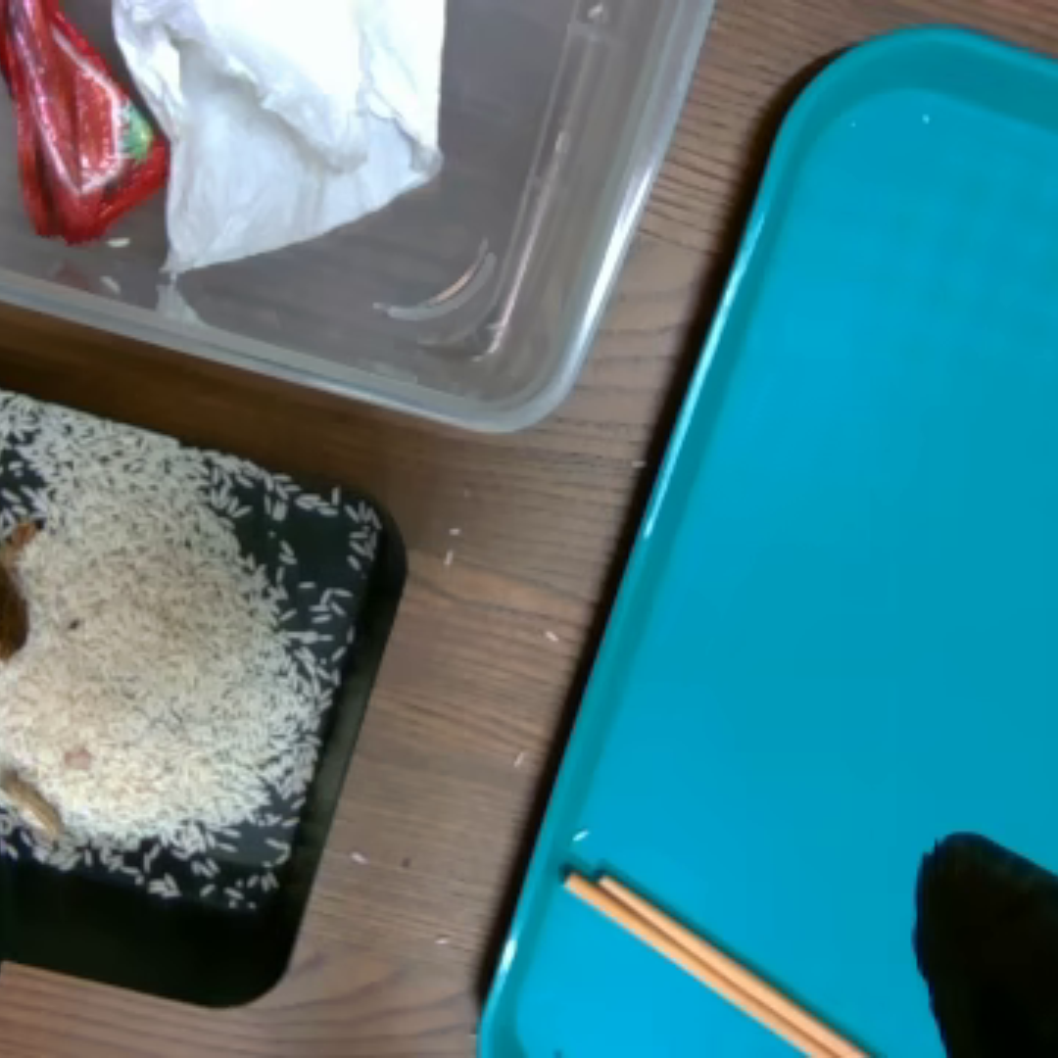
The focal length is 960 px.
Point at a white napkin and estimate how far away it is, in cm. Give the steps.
Position in the image: (283, 83)
Endpoints: (168, 136), (436, 136)
Size in pixels = 436 - 168 = 268 px
True size ≈ 7.7 cm
Depth = focal length · true size / size in pixels = 960 · 7.7 / 268 = 27.6 cm
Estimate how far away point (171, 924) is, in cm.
35.1
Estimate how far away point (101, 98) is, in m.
0.273
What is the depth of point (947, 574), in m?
0.337
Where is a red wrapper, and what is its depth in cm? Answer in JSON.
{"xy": [95, 151], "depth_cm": 27.6}
